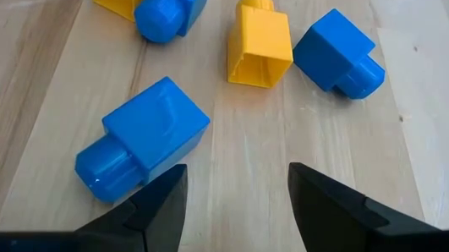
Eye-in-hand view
Query: To aim the TCP right at the yellow brick at (x=260, y=41), is that up or down in the image?
Result: up
Query: how much further forward from the jaw tips to the yellow brick at (x=260, y=41)
Result: 6.9 cm
Query: In which direction and by how much should the end effector translate sideways to align with the yellow brick at (x=260, y=41)?
Result: 1.7 cm to the right
Query: In the wrist view, how should the gripper be shifted to sit in line with the blue brick at (x=150, y=134)?
Result: 3.7 cm to the left, 1.0 cm up
